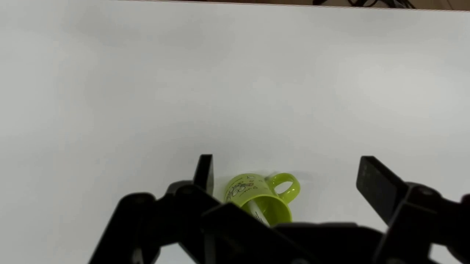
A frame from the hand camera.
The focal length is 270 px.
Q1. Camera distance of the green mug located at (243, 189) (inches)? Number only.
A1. 15.4

